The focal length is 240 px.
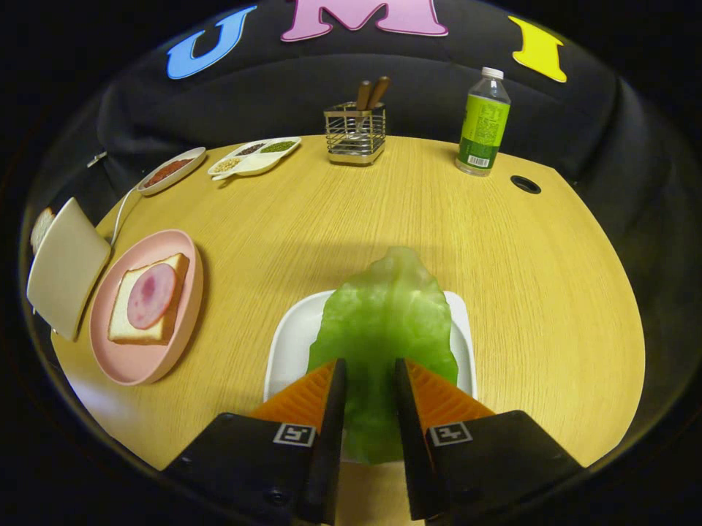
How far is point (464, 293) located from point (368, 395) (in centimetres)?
12.2

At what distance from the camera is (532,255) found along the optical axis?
0.201 metres

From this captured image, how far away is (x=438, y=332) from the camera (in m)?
0.145

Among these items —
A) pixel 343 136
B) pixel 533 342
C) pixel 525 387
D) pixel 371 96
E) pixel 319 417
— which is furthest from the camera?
pixel 343 136

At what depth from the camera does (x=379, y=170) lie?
1.107 feet

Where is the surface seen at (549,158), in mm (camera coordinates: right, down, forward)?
(550, -359, 439)

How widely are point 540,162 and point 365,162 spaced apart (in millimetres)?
554

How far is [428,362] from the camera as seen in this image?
0.136m

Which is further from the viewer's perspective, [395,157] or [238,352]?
[395,157]

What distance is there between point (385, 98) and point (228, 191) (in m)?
0.409

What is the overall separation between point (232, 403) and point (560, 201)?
509 millimetres

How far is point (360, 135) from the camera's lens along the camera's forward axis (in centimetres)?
32.1

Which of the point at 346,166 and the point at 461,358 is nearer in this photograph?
the point at 461,358

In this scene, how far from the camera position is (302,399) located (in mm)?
94

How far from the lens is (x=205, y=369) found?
15.6cm

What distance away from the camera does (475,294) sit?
0.593ft

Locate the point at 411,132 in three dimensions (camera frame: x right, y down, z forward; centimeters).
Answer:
(13.6, -36.6, 48.8)

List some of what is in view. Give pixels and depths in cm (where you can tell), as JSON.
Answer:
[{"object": "white tray", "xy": [287, 343], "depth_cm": 16.4}, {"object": "pink plate", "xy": [119, 359]}, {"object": "leafy greens", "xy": [383, 321], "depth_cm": 15.3}, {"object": "wood-grain table", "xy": [353, 212], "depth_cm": 27.0}, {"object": "toaster", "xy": [66, 267]}]
